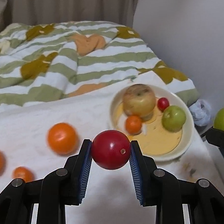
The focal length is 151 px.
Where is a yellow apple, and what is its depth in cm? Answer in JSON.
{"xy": [138, 101], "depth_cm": 29.0}
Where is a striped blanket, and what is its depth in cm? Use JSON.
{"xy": [38, 64], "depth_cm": 64.3}
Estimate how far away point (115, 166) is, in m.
0.10
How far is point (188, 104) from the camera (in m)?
0.60
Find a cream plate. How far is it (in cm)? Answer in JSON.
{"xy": [182, 144], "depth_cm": 28.5}
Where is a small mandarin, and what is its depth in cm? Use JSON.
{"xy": [22, 174], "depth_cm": 20.0}
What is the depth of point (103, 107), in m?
0.35
